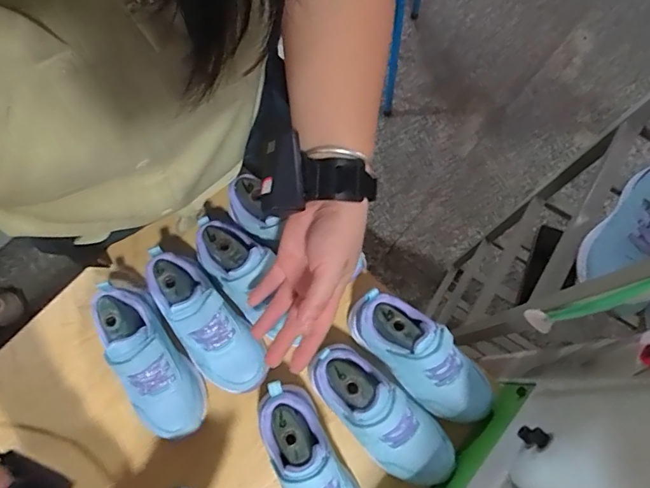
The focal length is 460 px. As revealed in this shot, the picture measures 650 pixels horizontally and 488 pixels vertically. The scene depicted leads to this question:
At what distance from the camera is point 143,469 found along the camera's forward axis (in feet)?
1.68

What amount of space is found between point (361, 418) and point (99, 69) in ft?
1.22

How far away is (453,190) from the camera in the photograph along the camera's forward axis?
1463mm

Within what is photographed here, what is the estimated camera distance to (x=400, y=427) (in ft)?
1.53

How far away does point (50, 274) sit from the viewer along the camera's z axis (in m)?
1.35

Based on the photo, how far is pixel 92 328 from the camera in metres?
0.56

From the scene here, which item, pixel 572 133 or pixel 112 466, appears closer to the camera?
pixel 112 466

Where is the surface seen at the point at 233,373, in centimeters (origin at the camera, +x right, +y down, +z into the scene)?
(-10.1, 14.3, 50.6)

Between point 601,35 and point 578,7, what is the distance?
17.6 centimetres

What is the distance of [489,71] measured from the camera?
5.285ft

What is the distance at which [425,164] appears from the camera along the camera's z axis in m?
1.48

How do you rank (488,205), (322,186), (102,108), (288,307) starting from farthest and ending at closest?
(488,205) > (288,307) > (322,186) > (102,108)

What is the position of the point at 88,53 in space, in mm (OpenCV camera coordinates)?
(-120, -96, 232)

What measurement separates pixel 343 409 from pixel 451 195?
1.10 metres

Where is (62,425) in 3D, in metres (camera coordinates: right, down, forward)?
(-0.301, 0.208, 0.527)

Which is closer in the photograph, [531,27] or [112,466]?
[112,466]

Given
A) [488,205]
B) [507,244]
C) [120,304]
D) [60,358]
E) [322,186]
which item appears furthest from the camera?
[488,205]

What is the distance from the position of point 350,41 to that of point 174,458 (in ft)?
1.53

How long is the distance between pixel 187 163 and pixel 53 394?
36.7 cm

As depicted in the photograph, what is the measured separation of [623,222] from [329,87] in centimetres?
33.2

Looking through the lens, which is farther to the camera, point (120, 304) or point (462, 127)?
point (462, 127)

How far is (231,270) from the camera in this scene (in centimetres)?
49.1

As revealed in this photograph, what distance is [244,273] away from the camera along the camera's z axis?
1.597ft
